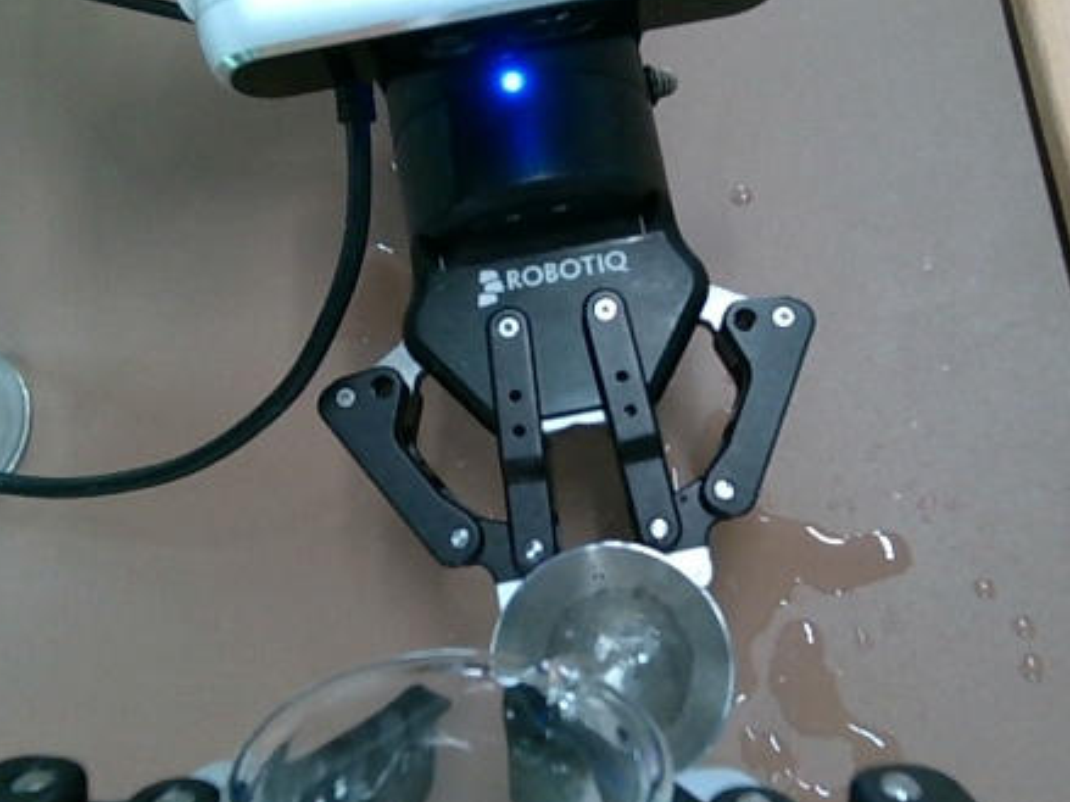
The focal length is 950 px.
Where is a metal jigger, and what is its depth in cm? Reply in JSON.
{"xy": [608, 608], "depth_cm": 20.3}
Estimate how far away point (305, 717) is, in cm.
12.9
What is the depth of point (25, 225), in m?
0.421
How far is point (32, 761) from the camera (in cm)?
10.2
